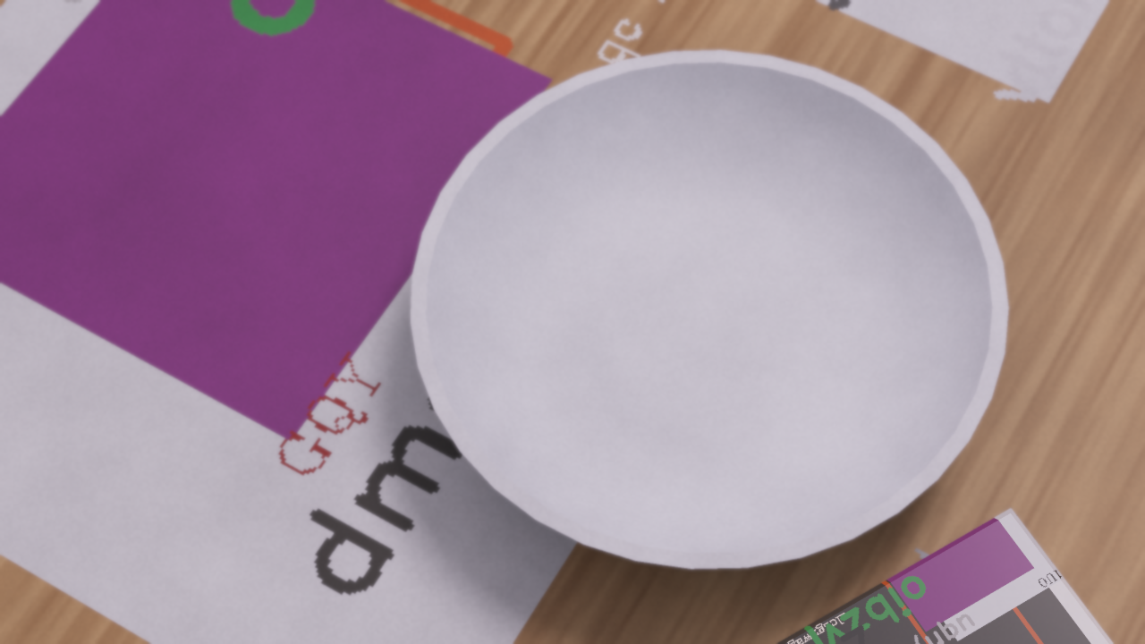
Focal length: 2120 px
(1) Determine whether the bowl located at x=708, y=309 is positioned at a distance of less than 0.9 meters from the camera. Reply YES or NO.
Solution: YES
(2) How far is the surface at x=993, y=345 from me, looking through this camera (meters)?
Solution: about 0.39 meters
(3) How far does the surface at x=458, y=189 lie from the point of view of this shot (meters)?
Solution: about 0.42 meters
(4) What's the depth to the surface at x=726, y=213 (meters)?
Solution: about 0.43 meters
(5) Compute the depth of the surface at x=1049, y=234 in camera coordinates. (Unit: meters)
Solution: about 0.43 meters
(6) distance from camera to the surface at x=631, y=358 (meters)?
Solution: about 0.42 meters
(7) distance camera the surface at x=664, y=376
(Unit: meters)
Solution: about 0.41 meters
